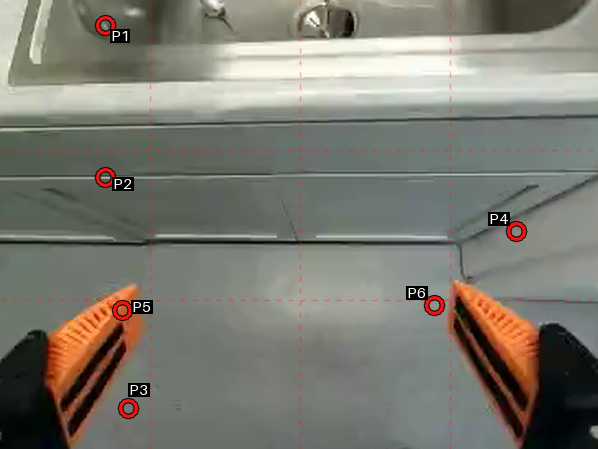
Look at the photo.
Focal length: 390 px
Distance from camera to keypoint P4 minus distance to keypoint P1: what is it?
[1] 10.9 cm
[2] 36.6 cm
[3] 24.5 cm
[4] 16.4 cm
2
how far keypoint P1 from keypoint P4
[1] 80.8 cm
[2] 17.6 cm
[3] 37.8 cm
1
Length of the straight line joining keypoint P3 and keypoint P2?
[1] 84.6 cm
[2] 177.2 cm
1
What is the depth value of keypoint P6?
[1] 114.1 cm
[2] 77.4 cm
1
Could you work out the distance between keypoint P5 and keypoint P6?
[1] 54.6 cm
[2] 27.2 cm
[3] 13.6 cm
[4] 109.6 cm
4
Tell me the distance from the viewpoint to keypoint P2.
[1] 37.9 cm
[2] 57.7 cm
2
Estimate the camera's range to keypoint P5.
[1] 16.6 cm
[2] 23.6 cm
1
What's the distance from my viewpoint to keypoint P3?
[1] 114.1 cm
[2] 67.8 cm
1
